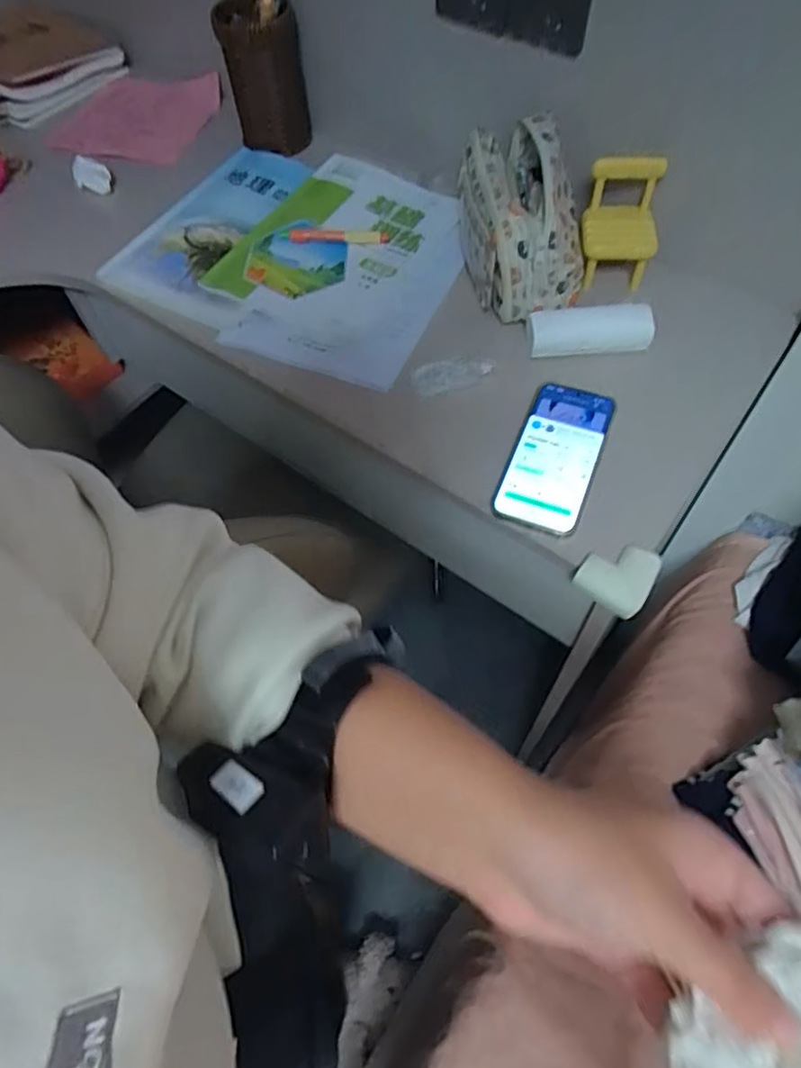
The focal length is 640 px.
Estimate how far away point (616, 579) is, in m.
0.531
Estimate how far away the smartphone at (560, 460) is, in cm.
58.9
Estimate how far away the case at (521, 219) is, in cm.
68.0
